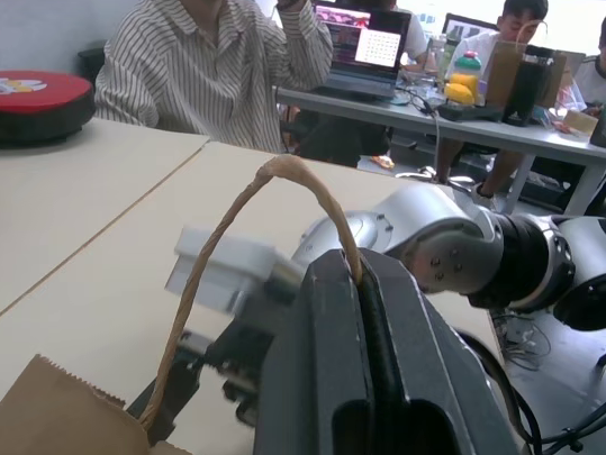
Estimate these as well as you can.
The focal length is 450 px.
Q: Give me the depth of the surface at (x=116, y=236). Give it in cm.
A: 45.8 centimeters
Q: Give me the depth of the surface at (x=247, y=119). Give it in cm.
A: 120.1 centimeters
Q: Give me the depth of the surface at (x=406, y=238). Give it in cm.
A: 24.4 centimeters
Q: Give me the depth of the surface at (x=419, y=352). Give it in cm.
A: 6.4 centimeters
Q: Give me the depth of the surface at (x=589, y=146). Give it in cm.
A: 113.8 centimeters
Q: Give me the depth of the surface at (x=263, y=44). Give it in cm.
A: 115.3 centimeters
